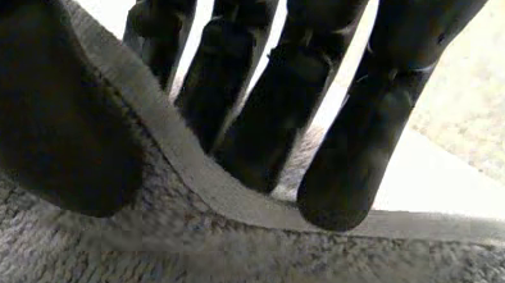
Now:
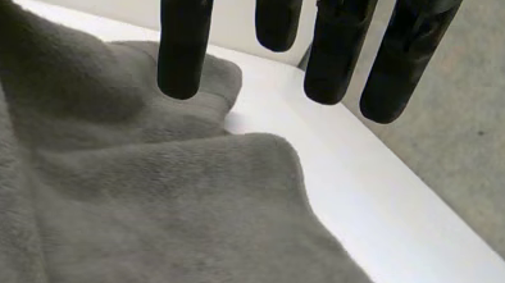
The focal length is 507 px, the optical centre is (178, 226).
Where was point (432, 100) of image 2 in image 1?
[479, 71]
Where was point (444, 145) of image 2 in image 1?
[503, 123]
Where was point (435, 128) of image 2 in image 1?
[488, 105]
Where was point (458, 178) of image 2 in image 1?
out of view
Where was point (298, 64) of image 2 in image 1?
hidden
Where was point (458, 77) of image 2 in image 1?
out of view
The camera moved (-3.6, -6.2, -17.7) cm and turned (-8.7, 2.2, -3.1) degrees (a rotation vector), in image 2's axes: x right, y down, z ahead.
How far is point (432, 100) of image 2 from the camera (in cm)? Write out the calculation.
In image 1: (479, 71)
Lens distortion: small
Corrected for the turn = (479, 71) rotated by (8.7, -2.2, 3.1) degrees = (480, 4)
Disparity in y = 4 - 100 = -96 px
Pixels from centre = 4 - 226 = -222 px
Depth = (focal length * move down - pixels from centre * move ahead) / disparity = (507 * (-6.2) - (-222) * (-17.7)) / (-96) = (-3143.4 - 3929.4) / (-96) = -7072.8 / (-96) = 73.7 cm
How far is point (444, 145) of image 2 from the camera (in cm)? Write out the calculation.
In image 1: (503, 123)
Lens distortion: small
Corrected for the turn = (503, 123) rotated by (8.7, -2.2, 3.1) degrees = (496, 61)
Disparity in y = 61 - 145 = -84 px
Pixels from centre = 61 - 226 = -165 px
Depth = (focal length * move down - pixels from centre * move ahead) / disparity = (507 * (-6.2) - (-165) * (-17.7)) / (-84) = (-3143.4 - 2920.5) / (-84) = -6063.9 / (-84) = 72.2 cm
